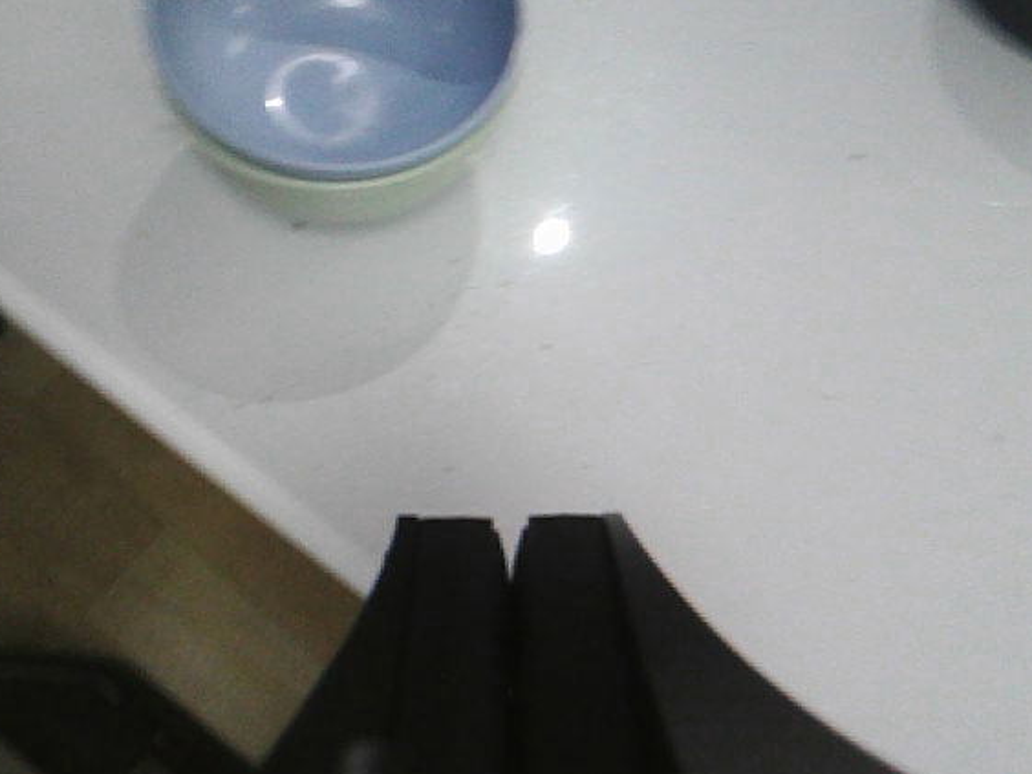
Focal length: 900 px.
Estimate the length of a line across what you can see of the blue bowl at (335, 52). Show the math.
Physical size ≈ 12.7 cm
Edge pixels: (154, 52), (511, 52)
Size in pixels = 511 - 154 = 357 px
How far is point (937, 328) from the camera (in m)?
0.37
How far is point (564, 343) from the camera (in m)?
0.35
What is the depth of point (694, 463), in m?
0.34
